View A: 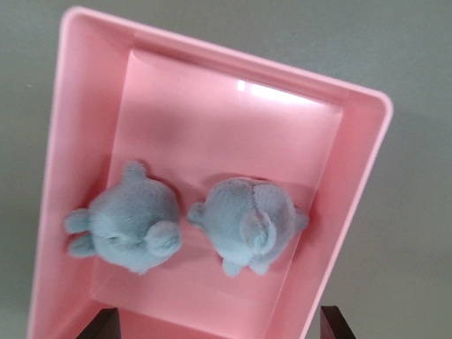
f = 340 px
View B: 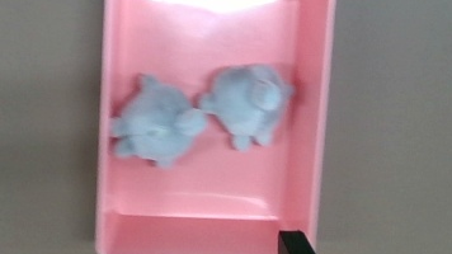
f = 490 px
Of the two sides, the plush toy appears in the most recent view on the left.
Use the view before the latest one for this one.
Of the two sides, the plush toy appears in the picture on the left.
